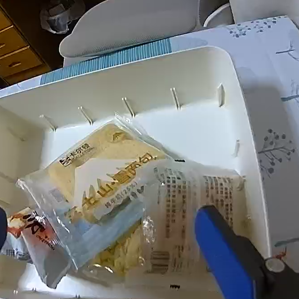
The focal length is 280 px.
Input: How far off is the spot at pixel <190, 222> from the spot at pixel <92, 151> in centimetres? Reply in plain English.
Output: The estimated distance from the spot at pixel <190, 222> to the spot at pixel <92, 151> is 13.5 cm.
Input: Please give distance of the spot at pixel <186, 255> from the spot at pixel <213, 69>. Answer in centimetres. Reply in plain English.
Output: The distance from the spot at pixel <186, 255> to the spot at pixel <213, 69> is 18.6 cm.
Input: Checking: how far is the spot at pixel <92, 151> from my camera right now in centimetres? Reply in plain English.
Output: The spot at pixel <92, 151> is at a depth of 29.5 cm.
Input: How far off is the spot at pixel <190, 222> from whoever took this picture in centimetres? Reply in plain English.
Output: The spot at pixel <190, 222> lies at roughly 21.8 cm from the camera.
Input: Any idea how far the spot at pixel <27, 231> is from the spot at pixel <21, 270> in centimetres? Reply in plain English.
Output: From the spot at pixel <27, 231> to the spot at pixel <21, 270> it is 8.3 cm.
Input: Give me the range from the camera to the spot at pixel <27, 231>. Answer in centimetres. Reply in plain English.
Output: The distance between the camera and the spot at pixel <27, 231> comes out to 25.2 cm.
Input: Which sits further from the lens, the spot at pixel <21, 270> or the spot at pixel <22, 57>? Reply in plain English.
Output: In this photo, of the spot at pixel <22, 57> and the spot at pixel <21, 270>, the more distant one is the spot at pixel <22, 57>.
